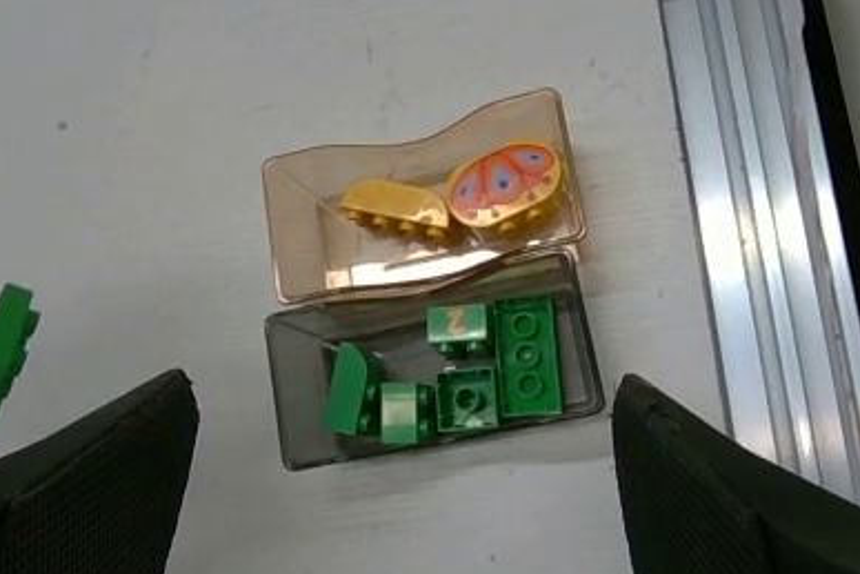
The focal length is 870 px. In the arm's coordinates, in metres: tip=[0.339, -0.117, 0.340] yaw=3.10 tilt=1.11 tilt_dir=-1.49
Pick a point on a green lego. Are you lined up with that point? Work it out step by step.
Green lego: at (1, 352)
Spot straight below the gripper: (573, 453)
Error right in the image ≈ -0.167 m
Error up in the image ≈ 0.024 m
Image right, in the arm's axes = (cos(yaw), sin(yaw)) = (cos(3.10), sin(3.10)) = (-0.999, 0.042)
Image up, in the arm's axes = (-sin(yaw), cos(yaw)) = (-0.042, -0.999)
Move = error right × image right + error up × image up = -0.167 × (-0.999, 0.042) + 0.024 × (-0.042, -0.999) = (0.166, -0.031) m
Goal = tip + move = (0.339, -0.117) + (0.166, -0.031) = (0.505, -0.148) m
Distance to move = √(0.166² + (-0.031)²) = 0.169 m
Lined up (within 0.02 m)? 0.169 ≥ 0.02, so no
